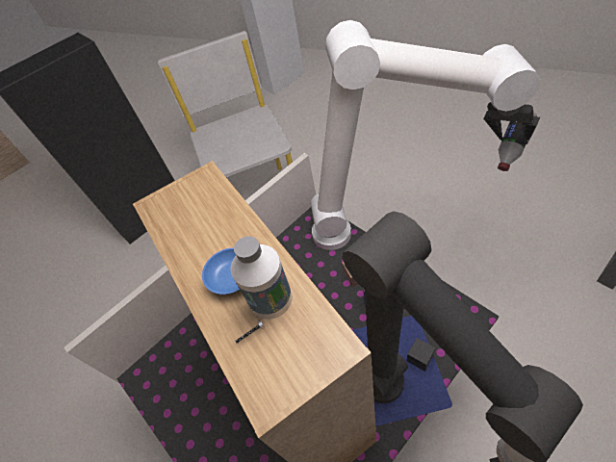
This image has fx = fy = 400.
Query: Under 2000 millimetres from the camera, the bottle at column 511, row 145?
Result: yes
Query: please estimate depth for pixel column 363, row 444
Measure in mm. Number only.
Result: 882
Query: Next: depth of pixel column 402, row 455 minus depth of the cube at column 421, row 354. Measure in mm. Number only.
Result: 456
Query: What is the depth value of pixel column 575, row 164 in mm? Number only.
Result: 2174
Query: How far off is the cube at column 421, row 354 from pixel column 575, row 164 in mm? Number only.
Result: 1770
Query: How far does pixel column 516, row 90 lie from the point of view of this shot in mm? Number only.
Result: 859
